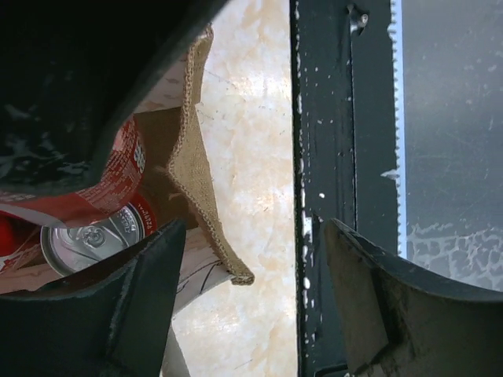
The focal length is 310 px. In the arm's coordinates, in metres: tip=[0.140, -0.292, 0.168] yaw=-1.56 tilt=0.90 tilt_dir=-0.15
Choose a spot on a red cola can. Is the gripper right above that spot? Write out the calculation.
Red cola can: at (84, 207)
Going straight down, the gripper lands at: (227, 210)
Error right in the picture ≈ -0.069 m
Error up in the picture ≈ 0.013 m
Picture right, in the arm's axes = (cos(yaw), sin(yaw)) = (cos(-1.56), sin(-1.56)) = (0.011, -1.000)
Picture up, in the arm's axes = (-sin(yaw), cos(yaw)) = (1.000, 0.011)
Move = error right × picture right + error up × picture up = -0.069 × (0.011, -1.000) + 0.013 × (1.000, 0.011) = (0.012, 0.069) m
Target = tip + move = (0.140, -0.292) + (0.012, 0.069) = (0.152, -0.223) m
Distance to move = √(0.012² + 0.069²) = 0.070 m
Lined up (within 0.02 m)? 0.070 ≥ 0.02, so no
